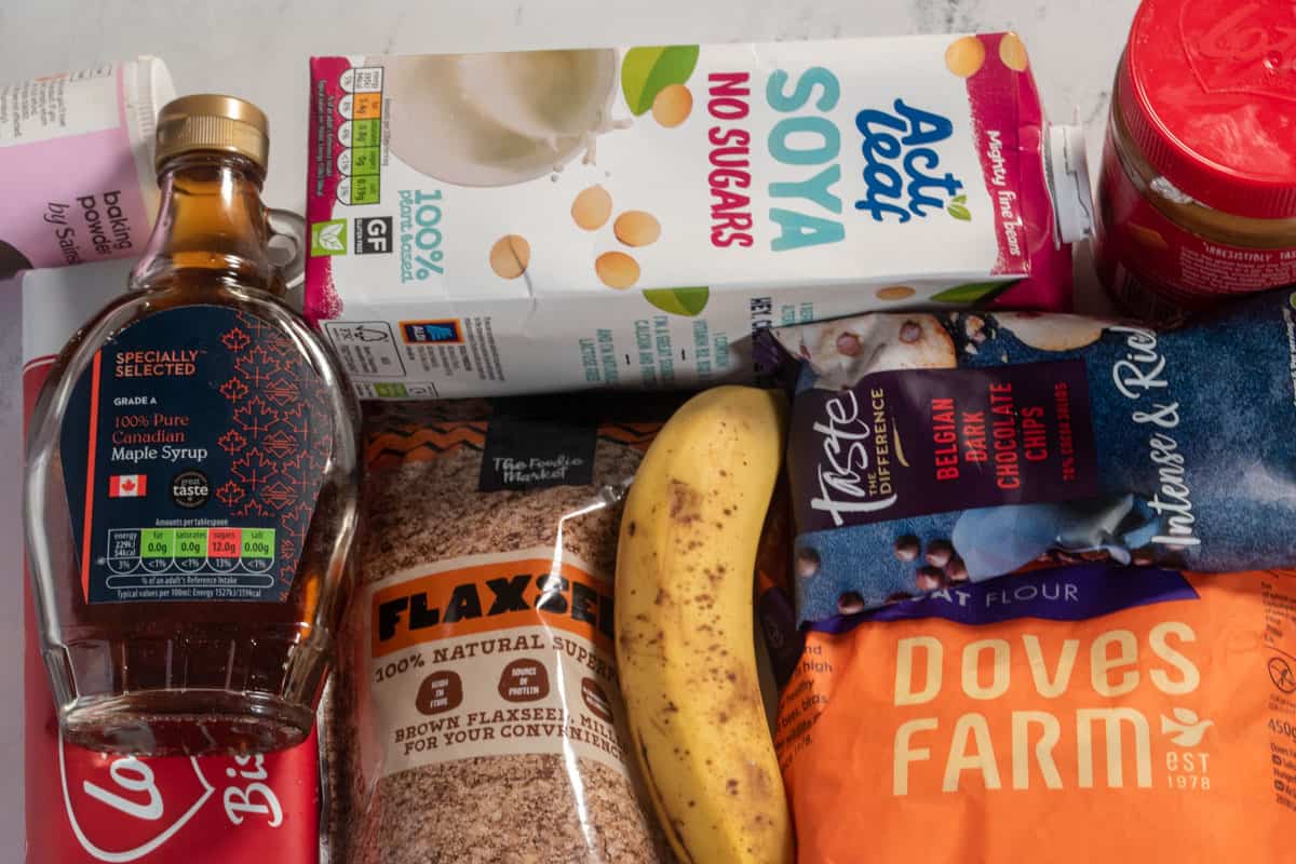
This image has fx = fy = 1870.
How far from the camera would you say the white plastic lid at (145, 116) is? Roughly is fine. 0.53 metres
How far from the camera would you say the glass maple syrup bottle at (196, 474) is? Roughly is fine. 0.49 metres
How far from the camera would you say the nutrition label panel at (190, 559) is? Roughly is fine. 0.49 metres
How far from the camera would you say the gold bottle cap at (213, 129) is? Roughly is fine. 0.50 metres
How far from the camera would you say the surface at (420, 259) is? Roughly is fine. 0.50 metres
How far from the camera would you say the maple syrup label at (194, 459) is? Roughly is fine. 0.49 metres
